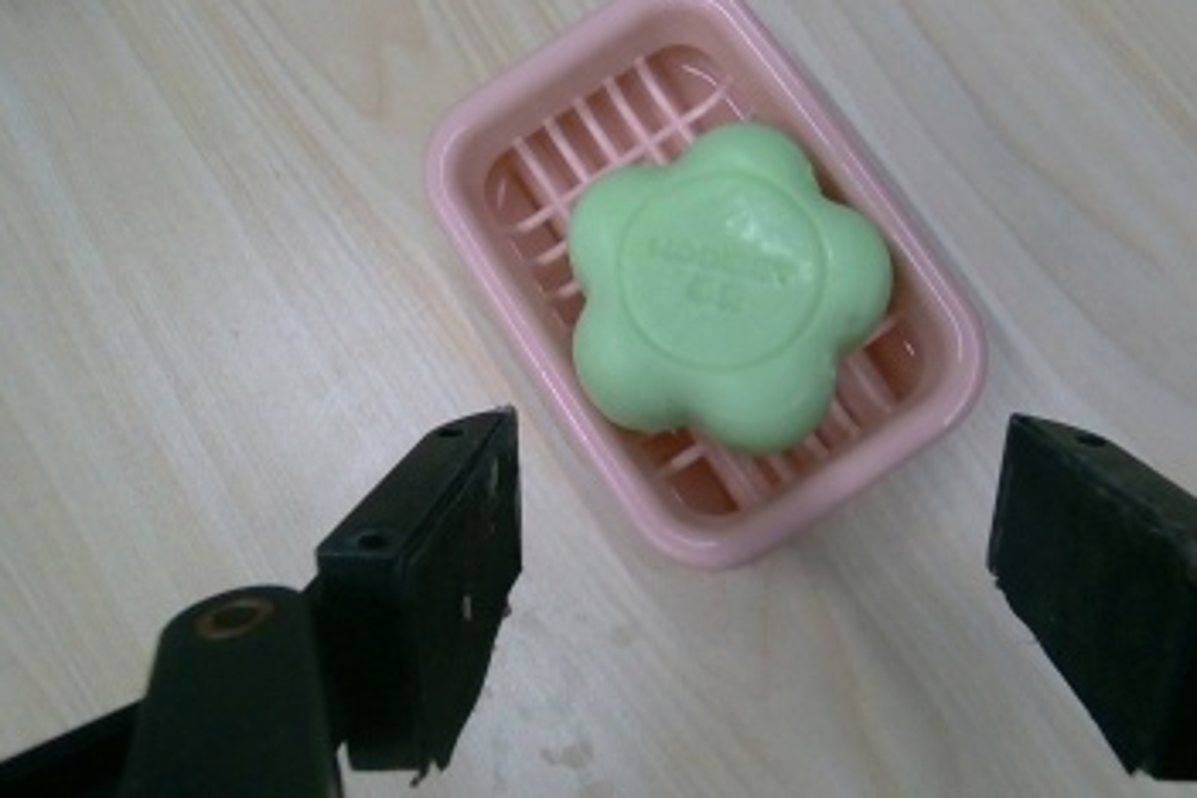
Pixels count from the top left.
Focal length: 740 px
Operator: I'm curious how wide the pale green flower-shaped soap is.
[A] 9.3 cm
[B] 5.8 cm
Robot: B
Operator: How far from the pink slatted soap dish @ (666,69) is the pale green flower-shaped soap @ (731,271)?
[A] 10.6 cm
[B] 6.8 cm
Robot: B
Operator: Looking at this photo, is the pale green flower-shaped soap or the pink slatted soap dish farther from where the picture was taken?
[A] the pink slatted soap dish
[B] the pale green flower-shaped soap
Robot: A
